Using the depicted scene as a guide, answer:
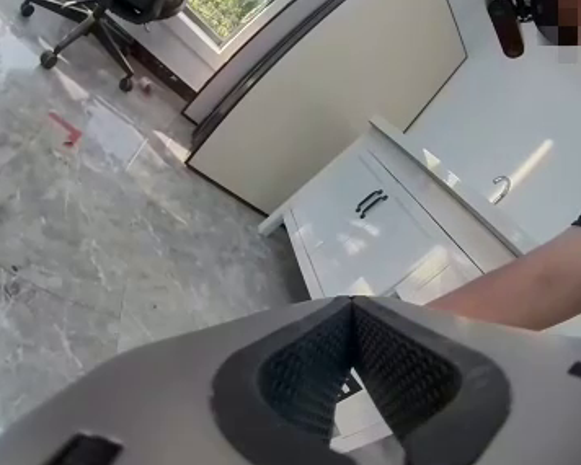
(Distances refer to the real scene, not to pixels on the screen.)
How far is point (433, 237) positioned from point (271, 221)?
0.793m

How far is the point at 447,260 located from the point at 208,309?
0.722 metres

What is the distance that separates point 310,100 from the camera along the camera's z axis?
1.120 m

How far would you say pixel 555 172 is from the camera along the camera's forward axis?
0.705 meters

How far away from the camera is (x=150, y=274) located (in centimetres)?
69.3

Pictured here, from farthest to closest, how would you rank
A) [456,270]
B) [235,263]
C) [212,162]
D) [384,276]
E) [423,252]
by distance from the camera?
[212,162] > [235,263] > [384,276] > [423,252] > [456,270]

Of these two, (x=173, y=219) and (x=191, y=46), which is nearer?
(x=173, y=219)

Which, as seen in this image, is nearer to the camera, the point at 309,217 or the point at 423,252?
the point at 423,252

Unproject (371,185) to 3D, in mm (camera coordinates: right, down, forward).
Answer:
(310, -179, 905)

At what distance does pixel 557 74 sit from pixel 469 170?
918 mm

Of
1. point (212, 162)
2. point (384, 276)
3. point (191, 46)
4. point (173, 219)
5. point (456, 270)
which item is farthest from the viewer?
point (191, 46)

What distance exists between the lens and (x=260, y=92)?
40.50 inches

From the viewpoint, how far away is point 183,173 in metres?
1.101

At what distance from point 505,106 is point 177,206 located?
70.31 inches

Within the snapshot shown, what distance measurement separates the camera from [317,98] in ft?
3.684

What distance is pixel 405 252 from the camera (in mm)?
723

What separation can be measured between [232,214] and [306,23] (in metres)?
1.055

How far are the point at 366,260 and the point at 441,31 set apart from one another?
1.592 meters

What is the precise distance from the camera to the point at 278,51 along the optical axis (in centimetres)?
102.9

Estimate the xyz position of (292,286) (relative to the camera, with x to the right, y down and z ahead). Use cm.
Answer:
(0.8, 25.5, 119.7)

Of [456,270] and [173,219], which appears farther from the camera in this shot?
[173,219]

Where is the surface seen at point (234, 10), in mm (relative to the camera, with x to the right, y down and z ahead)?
(-505, -1549, 1368)

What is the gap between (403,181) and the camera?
80.2 centimetres
